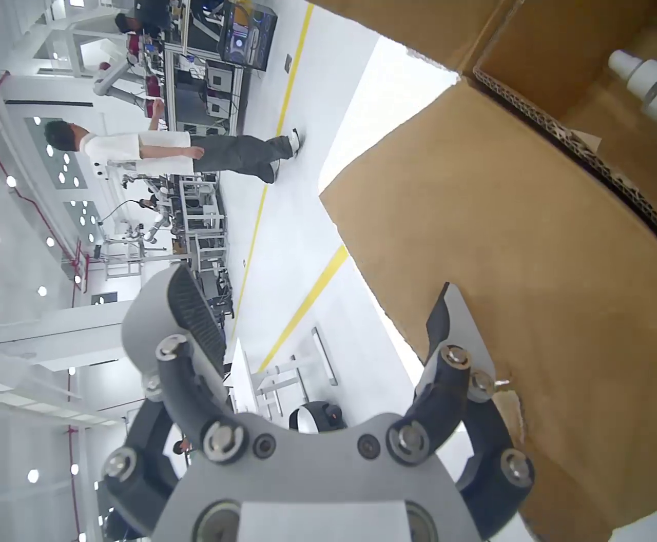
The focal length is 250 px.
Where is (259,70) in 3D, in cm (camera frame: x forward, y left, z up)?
(231.8, 59.9, 200.9)

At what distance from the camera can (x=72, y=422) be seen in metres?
5.673

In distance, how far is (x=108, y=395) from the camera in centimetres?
611.7

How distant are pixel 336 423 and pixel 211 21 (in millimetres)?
3661

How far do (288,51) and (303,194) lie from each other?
1192mm

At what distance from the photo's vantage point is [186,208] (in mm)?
4522

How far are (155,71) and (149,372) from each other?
157.68 inches

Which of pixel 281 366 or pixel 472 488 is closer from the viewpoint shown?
pixel 472 488

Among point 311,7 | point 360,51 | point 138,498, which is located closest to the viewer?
point 138,498

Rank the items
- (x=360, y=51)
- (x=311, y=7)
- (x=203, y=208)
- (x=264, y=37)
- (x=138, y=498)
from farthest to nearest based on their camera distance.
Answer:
(x=203, y=208)
(x=264, y=37)
(x=311, y=7)
(x=360, y=51)
(x=138, y=498)

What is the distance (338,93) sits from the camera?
4.803ft

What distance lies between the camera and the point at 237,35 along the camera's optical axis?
208.4cm

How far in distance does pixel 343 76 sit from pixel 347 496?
1.828 meters

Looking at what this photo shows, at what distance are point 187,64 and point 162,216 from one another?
2569 millimetres

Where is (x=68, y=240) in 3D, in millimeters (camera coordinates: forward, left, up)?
(5588, 6143, 815)

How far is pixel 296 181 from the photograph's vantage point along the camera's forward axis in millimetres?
2057

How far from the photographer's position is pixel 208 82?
262.0 centimetres

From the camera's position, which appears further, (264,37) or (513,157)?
(264,37)

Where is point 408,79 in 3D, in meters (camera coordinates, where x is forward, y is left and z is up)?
(0.363, -0.135, 0.300)

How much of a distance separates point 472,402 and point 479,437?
0.42 inches

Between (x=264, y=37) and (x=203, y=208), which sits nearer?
(x=264, y=37)

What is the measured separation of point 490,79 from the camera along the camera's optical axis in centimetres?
14.8

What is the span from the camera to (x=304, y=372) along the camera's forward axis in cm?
233.5
